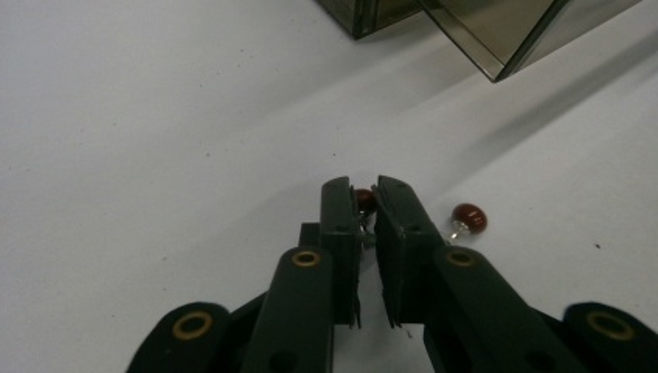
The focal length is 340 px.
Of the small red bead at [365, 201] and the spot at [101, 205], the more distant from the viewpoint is the spot at [101, 205].
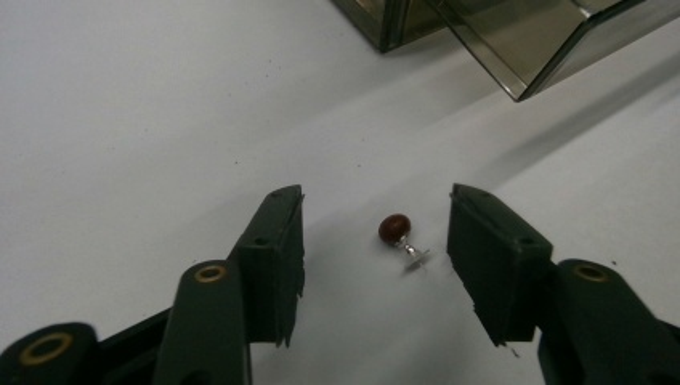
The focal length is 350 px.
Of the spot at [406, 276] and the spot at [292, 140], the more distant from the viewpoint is the spot at [292, 140].
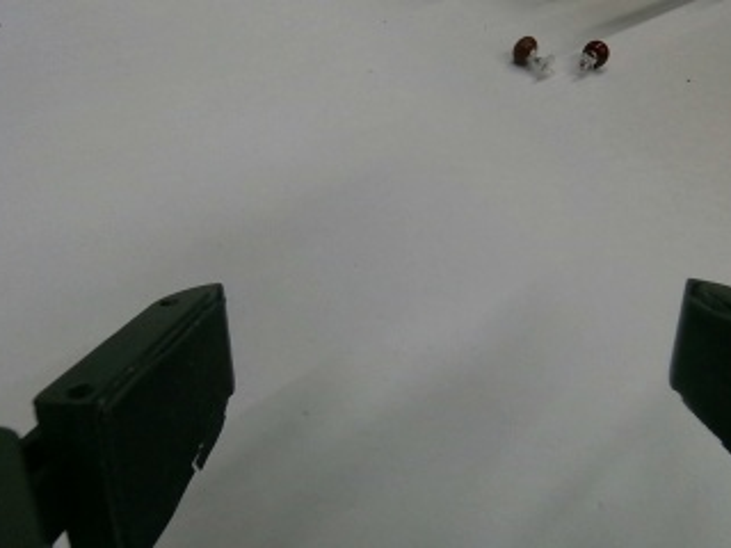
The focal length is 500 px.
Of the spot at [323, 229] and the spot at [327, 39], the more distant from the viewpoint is the spot at [327, 39].
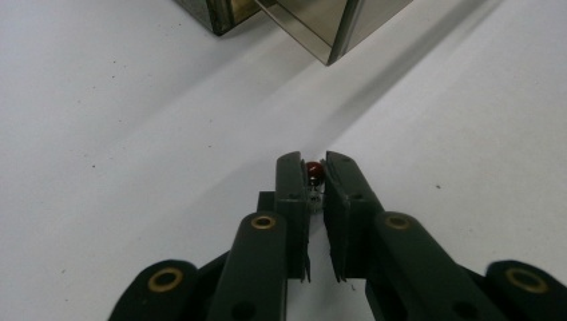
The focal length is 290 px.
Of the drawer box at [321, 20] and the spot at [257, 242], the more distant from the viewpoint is the drawer box at [321, 20].
